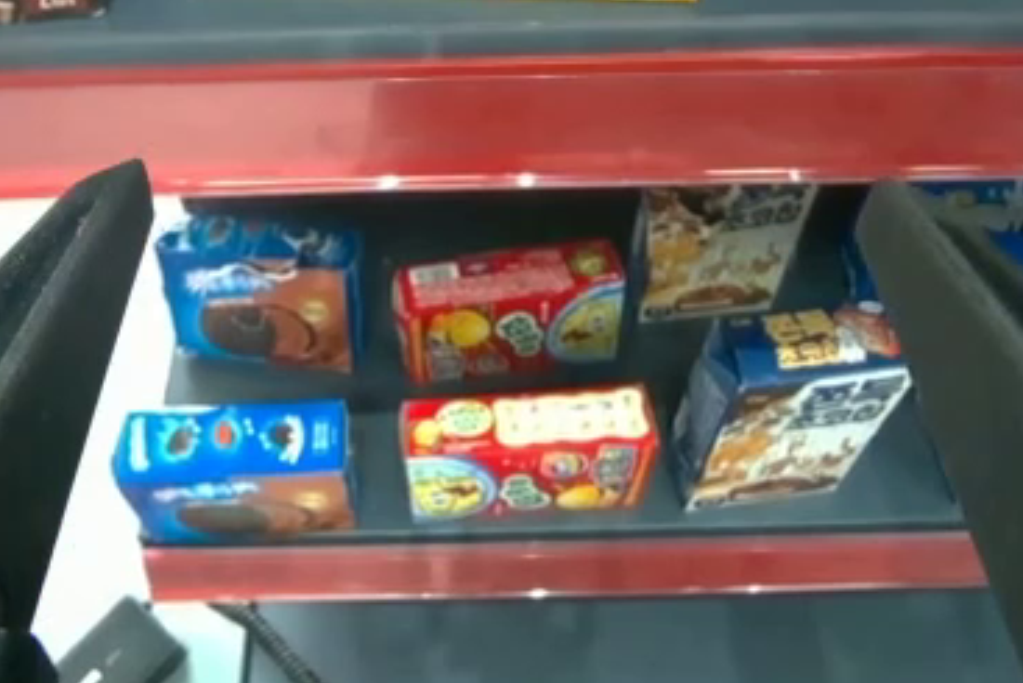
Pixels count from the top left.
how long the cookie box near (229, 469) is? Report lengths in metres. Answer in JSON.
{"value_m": 0.131}
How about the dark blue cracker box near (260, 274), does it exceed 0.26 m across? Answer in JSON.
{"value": false}
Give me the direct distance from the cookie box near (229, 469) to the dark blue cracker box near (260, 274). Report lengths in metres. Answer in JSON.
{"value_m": 0.132}
